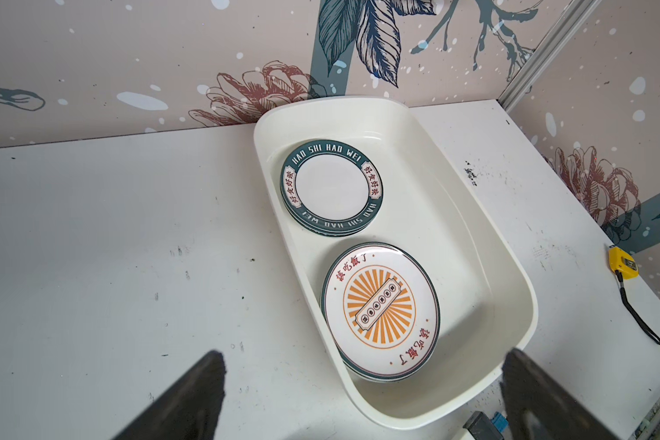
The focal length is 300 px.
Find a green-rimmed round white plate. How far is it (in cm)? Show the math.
Pixel: (330, 182)
Opposite edges: (283, 164), (377, 211)
Size in pixels = √((377 − 283)² + (211 − 164)²) = 105 px
Actual size ≈ 18.0 cm
Depth = focal length × actual size / size in pixels = 300 × 18.0 / 105 = 51.4 cm
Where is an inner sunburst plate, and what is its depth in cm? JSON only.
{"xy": [380, 310], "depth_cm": 43.9}
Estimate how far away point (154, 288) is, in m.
0.38
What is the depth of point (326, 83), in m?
0.61
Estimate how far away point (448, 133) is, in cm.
74.5
